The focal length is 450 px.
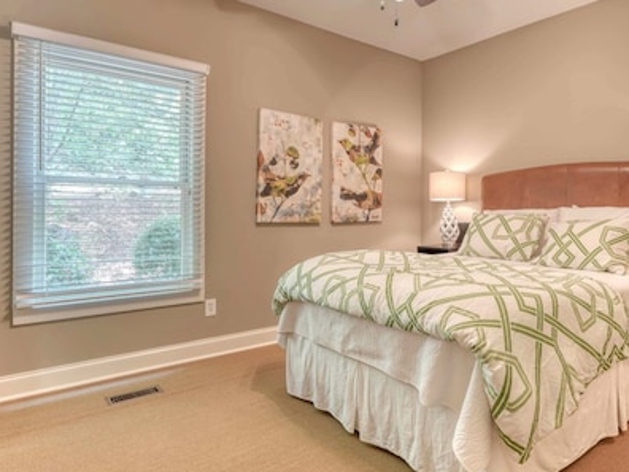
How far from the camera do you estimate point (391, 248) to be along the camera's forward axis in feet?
15.0

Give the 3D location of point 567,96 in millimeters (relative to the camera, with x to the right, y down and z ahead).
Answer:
(2041, -1125, 3324)

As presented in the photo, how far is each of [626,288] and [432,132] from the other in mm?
2867

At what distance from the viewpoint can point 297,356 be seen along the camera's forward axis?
2.64m

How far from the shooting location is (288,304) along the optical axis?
2.66 metres

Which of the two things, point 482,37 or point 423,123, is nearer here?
point 482,37

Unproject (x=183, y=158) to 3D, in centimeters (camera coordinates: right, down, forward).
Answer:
(-91, -57, 337)

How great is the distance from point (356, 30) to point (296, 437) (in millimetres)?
3317

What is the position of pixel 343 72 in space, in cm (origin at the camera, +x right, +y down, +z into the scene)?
(29, -152, 410)

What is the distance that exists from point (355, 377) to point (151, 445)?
0.98 m

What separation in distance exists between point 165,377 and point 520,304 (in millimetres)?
2404

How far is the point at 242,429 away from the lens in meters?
2.36

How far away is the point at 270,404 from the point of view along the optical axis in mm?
2645

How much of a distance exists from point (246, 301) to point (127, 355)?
886 mm

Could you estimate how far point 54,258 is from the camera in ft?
9.76

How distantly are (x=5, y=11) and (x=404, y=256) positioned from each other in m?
2.72

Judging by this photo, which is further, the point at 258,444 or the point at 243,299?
the point at 243,299

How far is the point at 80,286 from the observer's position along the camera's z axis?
10.1 feet

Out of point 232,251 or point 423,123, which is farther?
point 423,123

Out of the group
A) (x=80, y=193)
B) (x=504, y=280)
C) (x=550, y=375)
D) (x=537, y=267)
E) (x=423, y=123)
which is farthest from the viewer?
(x=423, y=123)

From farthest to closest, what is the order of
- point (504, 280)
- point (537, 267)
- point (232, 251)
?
point (232, 251) → point (537, 267) → point (504, 280)

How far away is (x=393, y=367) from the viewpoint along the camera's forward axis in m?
1.92

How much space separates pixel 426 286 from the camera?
1.86 meters
